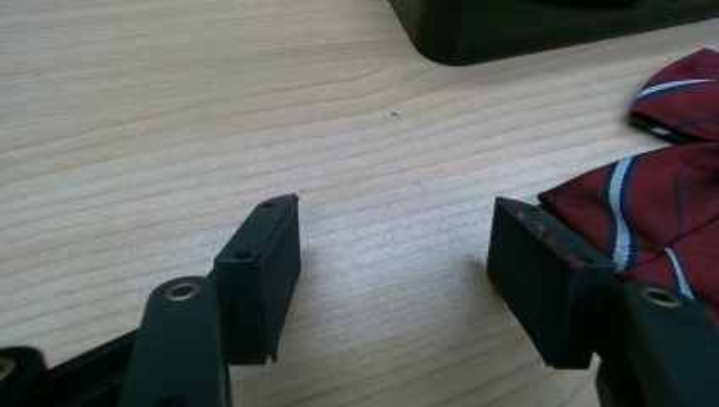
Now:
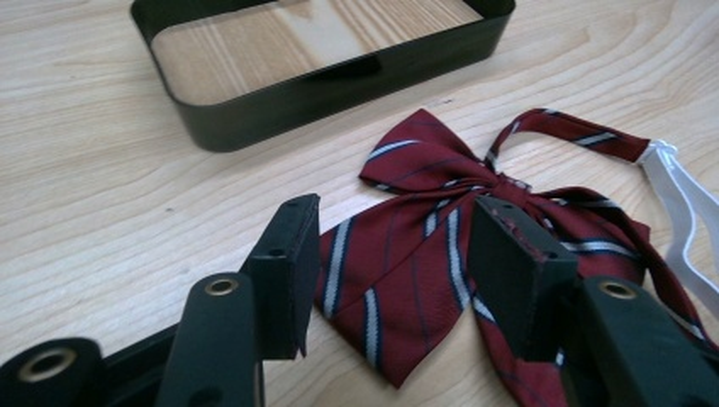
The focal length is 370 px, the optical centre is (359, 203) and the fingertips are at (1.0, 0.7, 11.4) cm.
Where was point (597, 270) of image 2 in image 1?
out of view
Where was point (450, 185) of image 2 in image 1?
out of view
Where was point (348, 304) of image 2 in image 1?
[648, 258]
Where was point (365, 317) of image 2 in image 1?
[671, 281]
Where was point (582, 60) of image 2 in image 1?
out of view
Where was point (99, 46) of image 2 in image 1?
out of view
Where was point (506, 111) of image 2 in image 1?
out of view
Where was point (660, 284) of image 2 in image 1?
out of view
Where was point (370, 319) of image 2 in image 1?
[678, 285]
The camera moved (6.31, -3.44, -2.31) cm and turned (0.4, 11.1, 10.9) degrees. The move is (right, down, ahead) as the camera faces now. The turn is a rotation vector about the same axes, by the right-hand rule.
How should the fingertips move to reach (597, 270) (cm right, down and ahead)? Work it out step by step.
In image 1: out of view, so can't triangulate
Estimated depth ≈ 15.1 cm
Right of the camera = (x - centre x) × depth / focal length = (597 - 359) × 15.1 / 370 = 9.7 cm
Down from the camera = (y - centre y) × depth / focal length = (270 - 203) × 15.1 / 370 = 2.7 cm
Offset = (right, down, depth) - fingertips = (9.7, 2.7, 15.1) - (1.0, 0.7, 11.4) = (8.7, 2.0, 3.7) cm
Would closing now pinch that exact spot? no
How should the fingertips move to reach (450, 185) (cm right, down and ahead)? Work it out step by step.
In image 1: out of view, so can't triangulate
Estimated depth ≈ 16.8 cm
Right of the camera = (x - centre x) × depth / focal length = (450 - 359) × 16.8 / 370 = 4.1 cm
Down from the camera = (y - centre y) × depth / focal length = (185 - 203) × 16.8 / 370 = -0.8 cm
Offset = (right, down, depth) - fingertips = (4.1, -0.8, 16.8) - (1.0, 0.7, 11.4) = (3.1, -1.5, 5.4) cm
Would closing now pinch that exact spot? no
